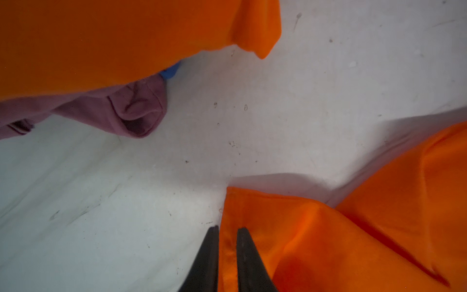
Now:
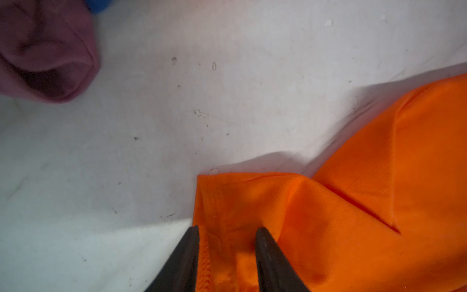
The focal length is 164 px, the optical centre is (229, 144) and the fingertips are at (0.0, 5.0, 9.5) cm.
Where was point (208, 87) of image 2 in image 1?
[241, 124]
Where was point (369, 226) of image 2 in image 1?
[396, 266]
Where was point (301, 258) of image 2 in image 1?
[322, 284]
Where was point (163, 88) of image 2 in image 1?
[207, 125]
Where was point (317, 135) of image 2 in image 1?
[343, 165]
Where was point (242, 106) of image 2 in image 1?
[269, 139]
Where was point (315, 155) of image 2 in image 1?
[342, 184]
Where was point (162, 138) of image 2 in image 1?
[205, 162]
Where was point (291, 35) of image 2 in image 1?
[315, 78]
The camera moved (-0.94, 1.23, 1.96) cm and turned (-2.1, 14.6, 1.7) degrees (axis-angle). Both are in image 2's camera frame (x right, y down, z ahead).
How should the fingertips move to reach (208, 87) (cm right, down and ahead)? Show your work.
Match in image 1: (241, 124)
Lens distortion: small, but non-square pixels can throw off triangulation
Depth by eye ≈ 8.9 cm
Right of the camera ≈ -1.2 cm
Down from the camera ≈ -2.9 cm
Offset = (right, down, depth) - fingertips = (-1.2, -2.9, 8.9) - (0.0, 5.0, 9.5) = (-1.2, -7.9, -0.6) cm
Would the fingertips close on that exact spot? no
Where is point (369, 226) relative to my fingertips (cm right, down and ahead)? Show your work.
Match in image 1: (396, 266)
Lens distortion: small
Corrected for the turn = (396, 266) rotated by (2.1, -14.6, -1.7) degrees = (327, 232)
Parallax in x = 327 - 369 = -42 px
Pixels from centre = 327 - 229 = 98 px
Depth = (focal length × move right - pixels from centre × move ahead) / parallax = (164 × (-0.94) - 98 × 1.96) / (-42) = (-154.16 - 192.08) / (-42) = -346.24 / (-42) = 8.2 cm
Right of the camera ≈ 7.1 cm
Down from the camera ≈ 3.9 cm
Offset = (right, down, depth) - fingertips = (7.1, 3.9, 8.2) - (0.0, 5.0, 9.5) = (7.1, -1.1, -1.3) cm
Would the fingertips close on that exact spot? no
